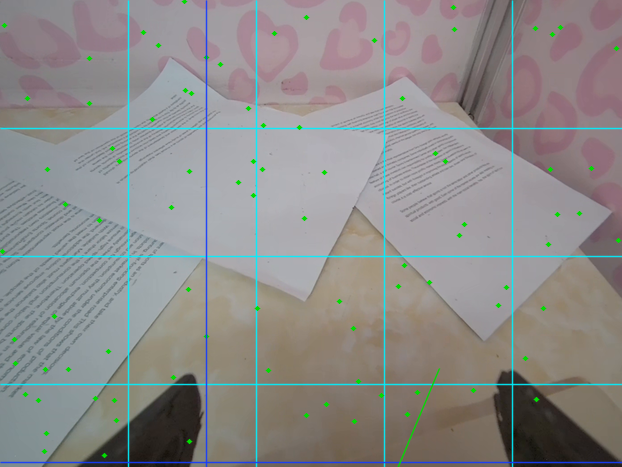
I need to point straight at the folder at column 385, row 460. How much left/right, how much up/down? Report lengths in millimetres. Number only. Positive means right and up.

(20, -83)

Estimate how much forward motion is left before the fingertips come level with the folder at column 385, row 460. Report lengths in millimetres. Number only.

23

